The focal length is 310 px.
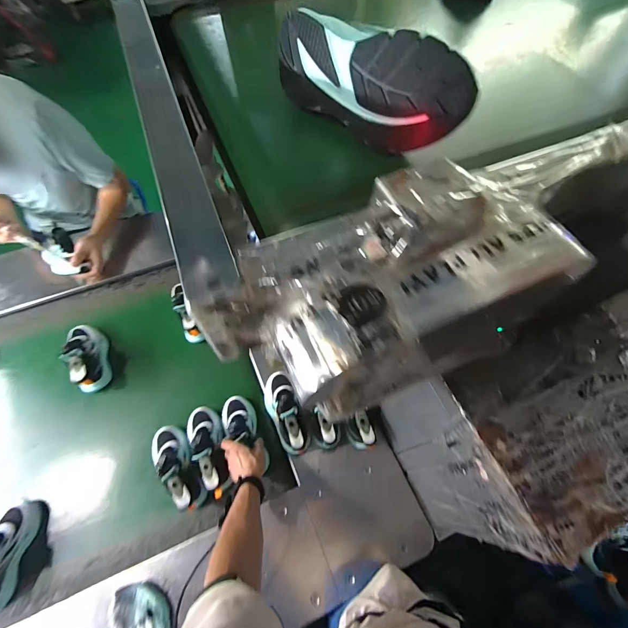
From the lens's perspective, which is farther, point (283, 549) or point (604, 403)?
point (283, 549)

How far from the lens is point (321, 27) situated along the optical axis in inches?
11.45

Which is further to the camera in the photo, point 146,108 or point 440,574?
point 440,574

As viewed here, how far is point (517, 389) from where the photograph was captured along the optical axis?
1.379ft

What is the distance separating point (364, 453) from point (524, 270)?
0.64 metres

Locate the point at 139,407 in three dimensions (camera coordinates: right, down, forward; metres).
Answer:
(-0.512, 0.281, 0.920)

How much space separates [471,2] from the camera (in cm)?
49.4

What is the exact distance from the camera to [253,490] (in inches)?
21.56

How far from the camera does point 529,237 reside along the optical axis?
0.25m

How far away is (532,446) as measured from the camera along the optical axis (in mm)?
381

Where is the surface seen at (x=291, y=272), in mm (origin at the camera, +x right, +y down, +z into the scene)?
(-16, -30, 235)

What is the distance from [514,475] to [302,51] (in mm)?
518

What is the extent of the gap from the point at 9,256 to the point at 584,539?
149.7 cm

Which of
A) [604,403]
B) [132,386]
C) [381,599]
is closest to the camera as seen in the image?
[604,403]

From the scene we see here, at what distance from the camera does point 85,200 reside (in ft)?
3.76

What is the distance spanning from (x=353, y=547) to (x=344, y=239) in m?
0.73

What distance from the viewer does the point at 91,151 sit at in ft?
3.29

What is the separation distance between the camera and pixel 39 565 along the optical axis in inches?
27.04

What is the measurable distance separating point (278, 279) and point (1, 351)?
113.3 centimetres

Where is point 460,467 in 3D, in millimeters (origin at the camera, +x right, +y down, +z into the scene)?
(224, 236, 459)

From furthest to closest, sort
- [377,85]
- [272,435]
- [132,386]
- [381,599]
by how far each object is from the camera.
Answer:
[132,386] → [272,435] → [381,599] → [377,85]

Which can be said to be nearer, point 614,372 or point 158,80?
point 158,80

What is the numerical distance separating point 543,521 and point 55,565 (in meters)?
0.96
